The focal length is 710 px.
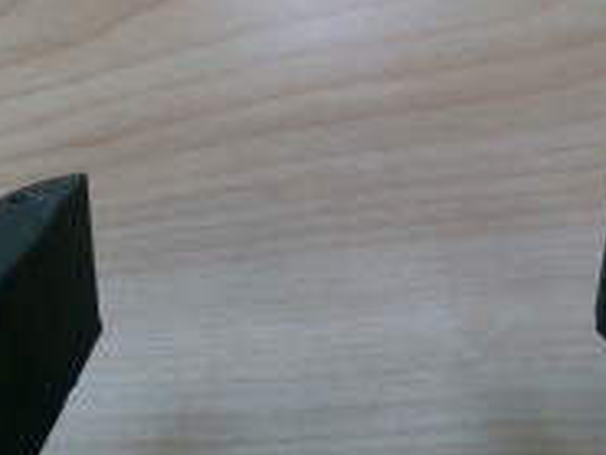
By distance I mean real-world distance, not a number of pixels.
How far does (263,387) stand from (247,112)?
0.062 m

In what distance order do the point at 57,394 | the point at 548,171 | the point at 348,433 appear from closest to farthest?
the point at 57,394, the point at 348,433, the point at 548,171

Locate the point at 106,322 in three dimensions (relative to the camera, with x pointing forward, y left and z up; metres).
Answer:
(0.135, 0.037, -0.018)

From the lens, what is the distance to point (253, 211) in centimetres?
14.6

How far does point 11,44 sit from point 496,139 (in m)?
0.118

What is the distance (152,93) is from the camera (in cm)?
16.2

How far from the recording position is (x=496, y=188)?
0.485 ft

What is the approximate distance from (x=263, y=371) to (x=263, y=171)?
0.142ft

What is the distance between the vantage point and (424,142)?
15.4 centimetres

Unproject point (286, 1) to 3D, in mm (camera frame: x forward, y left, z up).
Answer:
(176, 4, 57)

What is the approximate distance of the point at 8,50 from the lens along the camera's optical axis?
0.171 m

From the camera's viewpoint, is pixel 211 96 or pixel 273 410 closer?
pixel 273 410

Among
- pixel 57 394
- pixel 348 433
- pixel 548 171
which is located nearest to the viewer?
pixel 57 394

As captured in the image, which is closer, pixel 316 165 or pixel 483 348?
pixel 483 348

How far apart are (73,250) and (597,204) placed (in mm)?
105

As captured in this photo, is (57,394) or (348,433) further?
(348,433)

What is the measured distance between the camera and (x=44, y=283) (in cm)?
8.2

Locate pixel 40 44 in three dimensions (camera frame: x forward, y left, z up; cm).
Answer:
(17.1, 6.5, 4.5)

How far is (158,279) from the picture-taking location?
139mm

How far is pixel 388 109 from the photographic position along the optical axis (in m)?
0.159

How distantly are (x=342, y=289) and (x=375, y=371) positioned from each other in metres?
0.017

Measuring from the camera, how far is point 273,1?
0.578 feet

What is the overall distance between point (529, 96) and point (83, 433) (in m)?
0.116
